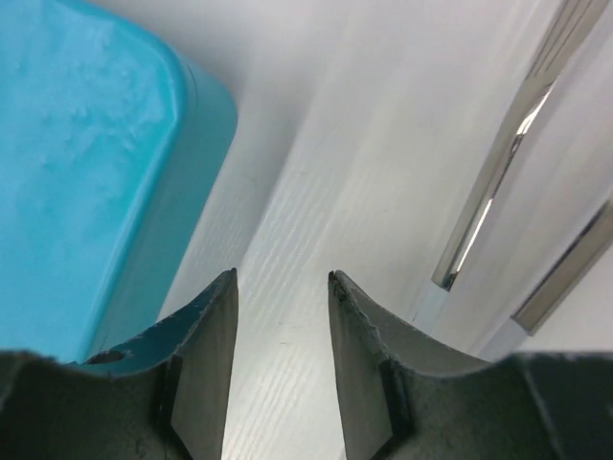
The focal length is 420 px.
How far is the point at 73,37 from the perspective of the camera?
135 millimetres

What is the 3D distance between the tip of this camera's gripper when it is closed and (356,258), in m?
0.064

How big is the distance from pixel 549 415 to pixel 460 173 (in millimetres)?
175

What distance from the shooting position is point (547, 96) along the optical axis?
18.7 centimetres

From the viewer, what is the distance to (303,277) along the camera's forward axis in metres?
0.207

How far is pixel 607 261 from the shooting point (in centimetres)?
19.4

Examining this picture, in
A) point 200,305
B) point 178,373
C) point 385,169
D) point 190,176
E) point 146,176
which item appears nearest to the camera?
point 178,373

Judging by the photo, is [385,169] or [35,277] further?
[385,169]

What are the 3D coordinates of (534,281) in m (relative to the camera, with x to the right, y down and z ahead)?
(0.106, 0.024, 0.197)

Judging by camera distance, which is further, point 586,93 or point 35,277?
point 586,93

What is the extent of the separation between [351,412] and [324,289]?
0.109 m

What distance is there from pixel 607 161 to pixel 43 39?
232mm

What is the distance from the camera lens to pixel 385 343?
0.082m

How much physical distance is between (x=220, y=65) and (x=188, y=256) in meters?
0.096

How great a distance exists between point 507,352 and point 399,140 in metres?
0.114

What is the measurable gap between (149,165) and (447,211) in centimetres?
13.4

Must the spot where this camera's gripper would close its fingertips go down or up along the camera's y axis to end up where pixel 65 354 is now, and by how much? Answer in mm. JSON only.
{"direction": "down", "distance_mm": 30}

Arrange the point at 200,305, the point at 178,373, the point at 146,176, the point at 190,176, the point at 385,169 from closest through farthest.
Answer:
the point at 178,373
the point at 200,305
the point at 146,176
the point at 190,176
the point at 385,169

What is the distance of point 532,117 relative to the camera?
0.620 feet

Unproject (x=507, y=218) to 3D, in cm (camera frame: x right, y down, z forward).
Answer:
(9.2, -0.5, 19.5)

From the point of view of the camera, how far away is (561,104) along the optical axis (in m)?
0.187

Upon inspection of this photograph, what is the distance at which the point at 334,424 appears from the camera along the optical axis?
21.4cm

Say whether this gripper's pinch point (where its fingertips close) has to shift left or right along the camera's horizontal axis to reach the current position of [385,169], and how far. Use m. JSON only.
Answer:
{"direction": "right", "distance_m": 0.046}

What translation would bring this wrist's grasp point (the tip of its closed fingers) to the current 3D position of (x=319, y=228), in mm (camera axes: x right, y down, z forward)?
(15, -18, 54)

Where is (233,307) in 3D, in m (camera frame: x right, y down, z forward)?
(-0.023, 0.024, 0.126)

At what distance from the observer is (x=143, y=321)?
0.196 m
